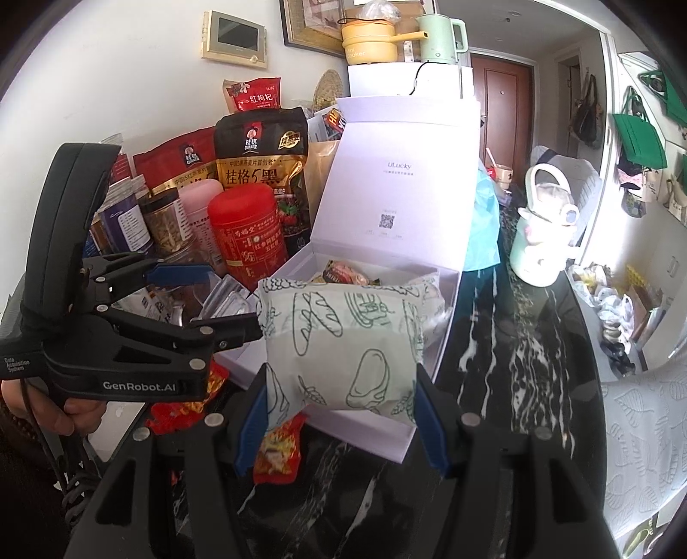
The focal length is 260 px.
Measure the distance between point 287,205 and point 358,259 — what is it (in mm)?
150

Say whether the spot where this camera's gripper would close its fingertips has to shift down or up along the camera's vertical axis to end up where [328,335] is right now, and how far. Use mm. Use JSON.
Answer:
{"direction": "up", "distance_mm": 23}

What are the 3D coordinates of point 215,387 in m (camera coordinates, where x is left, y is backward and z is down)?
(0.135, -0.252, 0.097)

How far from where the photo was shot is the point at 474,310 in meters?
0.33

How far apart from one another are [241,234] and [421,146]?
0.29 meters

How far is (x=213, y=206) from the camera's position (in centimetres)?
31.8

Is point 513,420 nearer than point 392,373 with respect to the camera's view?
No

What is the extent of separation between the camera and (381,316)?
0.10 meters

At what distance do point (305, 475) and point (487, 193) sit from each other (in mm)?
450

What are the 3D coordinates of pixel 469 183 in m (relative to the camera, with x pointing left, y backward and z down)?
(-0.173, -0.300, -0.153)

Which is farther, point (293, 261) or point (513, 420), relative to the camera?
point (293, 261)

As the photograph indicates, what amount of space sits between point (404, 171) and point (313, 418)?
0.33m

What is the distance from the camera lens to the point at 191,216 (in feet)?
1.14

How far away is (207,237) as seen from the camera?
0.38 m

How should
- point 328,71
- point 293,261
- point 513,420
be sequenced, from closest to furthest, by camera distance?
point 513,420, point 293,261, point 328,71

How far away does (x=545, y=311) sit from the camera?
311mm

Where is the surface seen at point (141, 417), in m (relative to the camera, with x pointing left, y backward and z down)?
(0.249, -0.236, 0.150)

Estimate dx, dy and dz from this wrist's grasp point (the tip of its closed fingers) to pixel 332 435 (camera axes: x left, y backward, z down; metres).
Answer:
(0.009, -0.097, 0.094)

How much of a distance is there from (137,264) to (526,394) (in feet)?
1.26

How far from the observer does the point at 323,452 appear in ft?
0.70

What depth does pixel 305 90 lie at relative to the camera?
2.337 ft

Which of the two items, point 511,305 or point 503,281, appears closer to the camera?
point 511,305

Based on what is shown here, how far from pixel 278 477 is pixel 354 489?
0.07 metres

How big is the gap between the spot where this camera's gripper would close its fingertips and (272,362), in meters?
0.04

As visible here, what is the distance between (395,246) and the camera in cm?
34.0

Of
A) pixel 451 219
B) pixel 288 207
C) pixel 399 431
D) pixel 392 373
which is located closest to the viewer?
pixel 392 373

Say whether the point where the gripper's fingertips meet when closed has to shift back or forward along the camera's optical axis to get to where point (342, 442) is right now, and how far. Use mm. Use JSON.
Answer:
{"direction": "forward", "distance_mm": 92}
